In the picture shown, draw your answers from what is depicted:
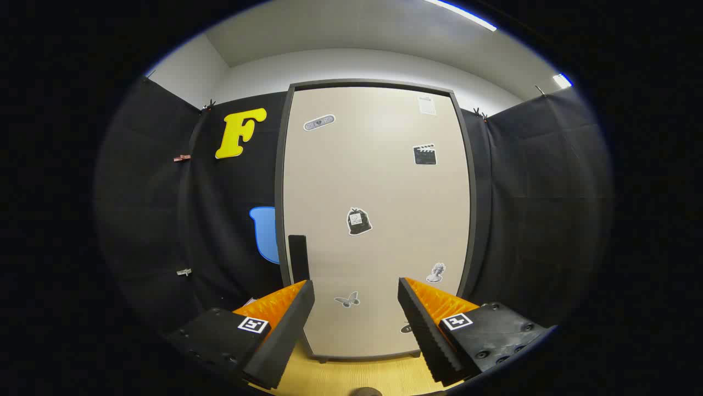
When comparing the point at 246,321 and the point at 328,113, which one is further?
the point at 328,113

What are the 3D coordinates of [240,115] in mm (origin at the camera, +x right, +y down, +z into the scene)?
(-591, -522, 664)

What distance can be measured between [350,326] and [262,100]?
1.09 metres

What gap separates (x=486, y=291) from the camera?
0.74 meters

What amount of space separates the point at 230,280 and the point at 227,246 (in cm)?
19.2

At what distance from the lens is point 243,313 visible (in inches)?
2.94

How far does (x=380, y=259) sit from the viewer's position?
0.28m

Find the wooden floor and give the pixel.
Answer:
[357,377]

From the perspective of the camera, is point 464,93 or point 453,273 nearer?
point 453,273

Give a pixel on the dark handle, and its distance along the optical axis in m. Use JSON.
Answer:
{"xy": [298, 258], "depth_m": 0.273}

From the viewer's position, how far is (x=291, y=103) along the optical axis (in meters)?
0.28

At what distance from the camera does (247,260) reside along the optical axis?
0.66 metres

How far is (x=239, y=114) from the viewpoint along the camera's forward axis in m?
0.66

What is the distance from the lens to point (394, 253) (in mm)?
275

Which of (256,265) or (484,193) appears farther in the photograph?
(484,193)

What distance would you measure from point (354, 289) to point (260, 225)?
0.57 m

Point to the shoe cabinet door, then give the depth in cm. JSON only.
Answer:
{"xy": [379, 220], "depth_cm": 27.4}

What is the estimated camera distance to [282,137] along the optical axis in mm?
276

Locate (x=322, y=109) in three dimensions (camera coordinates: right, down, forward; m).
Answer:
(-0.060, -0.195, 0.275)

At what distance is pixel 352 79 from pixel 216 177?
2.514 feet
